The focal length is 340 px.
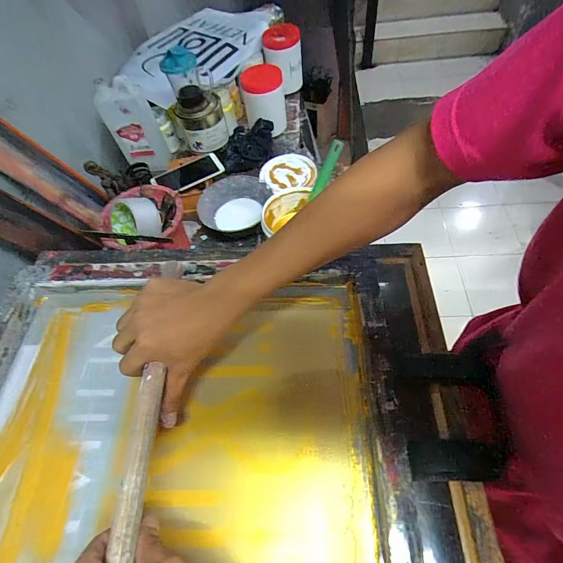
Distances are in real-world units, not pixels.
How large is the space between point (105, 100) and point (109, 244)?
35.7 centimetres

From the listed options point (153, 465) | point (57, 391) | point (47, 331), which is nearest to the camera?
point (153, 465)

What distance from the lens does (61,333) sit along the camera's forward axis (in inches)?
18.19

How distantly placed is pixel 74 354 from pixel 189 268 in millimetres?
187

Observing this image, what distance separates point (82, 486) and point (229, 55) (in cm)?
98.3

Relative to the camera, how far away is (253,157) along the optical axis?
2.771ft

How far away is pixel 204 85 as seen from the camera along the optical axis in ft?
2.723

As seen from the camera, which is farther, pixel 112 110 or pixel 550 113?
pixel 112 110

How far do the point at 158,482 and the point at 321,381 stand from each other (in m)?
0.205

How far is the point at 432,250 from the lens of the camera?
5.325 ft

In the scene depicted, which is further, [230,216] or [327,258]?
[230,216]

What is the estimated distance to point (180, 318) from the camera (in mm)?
316

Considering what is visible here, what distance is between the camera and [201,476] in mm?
360

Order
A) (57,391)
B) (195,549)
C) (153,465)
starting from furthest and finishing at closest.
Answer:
1. (57,391)
2. (153,465)
3. (195,549)

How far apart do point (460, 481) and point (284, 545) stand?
18.2cm

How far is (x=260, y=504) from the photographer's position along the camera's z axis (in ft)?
1.129

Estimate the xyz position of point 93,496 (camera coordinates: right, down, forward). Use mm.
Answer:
(-196, 225, 353)

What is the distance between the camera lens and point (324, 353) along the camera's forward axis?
0.422m

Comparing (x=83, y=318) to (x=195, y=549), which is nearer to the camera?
(x=195, y=549)

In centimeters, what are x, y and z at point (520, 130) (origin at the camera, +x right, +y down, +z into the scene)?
(15.7, -9.9, 22.2)

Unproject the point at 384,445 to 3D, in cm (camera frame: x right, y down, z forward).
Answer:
(10.2, 16.2, 33.3)

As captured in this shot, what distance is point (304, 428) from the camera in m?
0.378

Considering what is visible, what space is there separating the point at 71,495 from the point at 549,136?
20.46 inches
